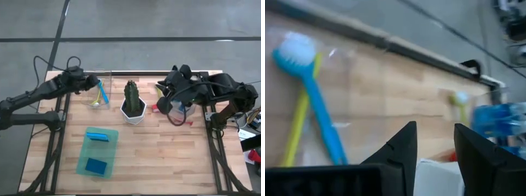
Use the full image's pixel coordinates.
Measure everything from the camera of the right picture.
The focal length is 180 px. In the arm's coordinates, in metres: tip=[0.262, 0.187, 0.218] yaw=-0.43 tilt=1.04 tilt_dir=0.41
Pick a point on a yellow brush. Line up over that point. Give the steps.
Yellow brush: pixel (296, 128)
Going straight down, the gripper lands at: (315, 148)
Gap right in the image ≈ -0.028 m
Gap up in the image ≈ 0.023 m
Image right, in the arm's axes = (cos(yaw), sin(yaw)) = (cos(-0.43), sin(-0.43)) = (0.909, -0.417)
Image up, in the arm's axes = (-sin(yaw), cos(yaw)) = (0.417, 0.909)
Move = gap right * image right + gap up * image up = -0.028 * (0.909, -0.417) + 0.023 * (0.417, 0.909) = (-0.016, 0.033) m
Target = tip + move = (0.262, 0.187) + (-0.016, 0.033) = (0.246, 0.220) m
Distance to move = sqrt((-0.016)^2 + 0.033^2) = 0.037 m
Lined up already (within 0.02 m)? 0.037 >= 0.02, so no
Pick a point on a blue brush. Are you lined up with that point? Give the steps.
Blue brush: pixel (315, 103)
Going straight down, the gripper lands at: (315, 148)
Gap right in the image ≈ -0.015 m
Gap up in the image ≈ 0.059 m
Image right, in the arm's axes = (cos(yaw), sin(yaw)) = (cos(-0.43), sin(-0.43)) = (0.909, -0.417)
Image up, in the arm's axes = (-sin(yaw), cos(yaw)) = (0.417, 0.909)
Move = gap right * image right + gap up * image up = -0.015 * (0.909, -0.417) + 0.059 * (0.417, 0.909) = (0.011, 0.060) m
Target = tip + move = (0.262, 0.187) + (0.011, 0.060) = (0.273, 0.247) m
Distance to move = sqrt(0.011^2 + 0.060^2) = 0.061 m
Lined up (within 0.02 m)? 0.061 >= 0.02, so no
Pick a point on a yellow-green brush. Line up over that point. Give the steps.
Yellow-green brush: pixel (460, 100)
Going straight down, the gripper lands at: (315, 148)
Gap right in the image ≈ 0.321 m
Gap up in the image ≈ 0.143 m
Image right, in the arm's axes = (cos(yaw), sin(yaw)) = (cos(-0.43), sin(-0.43)) = (0.909, -0.417)
Image up, in the arm's axes = (-sin(yaw), cos(yaw)) = (0.417, 0.909)
Move = gap right * image right + gap up * image up = 0.321 * (0.909, -0.417) + 0.143 * (0.417, 0.909) = (0.351, -0.004) m
Target = tip + move = (0.262, 0.187) + (0.351, -0.004) = (0.613, 0.183) m
Distance to move = sqrt(0.351^2 + (-0.004)^2) = 0.351 m
Lined up already (within 0.02 m)? 0.351 >= 0.02, so no
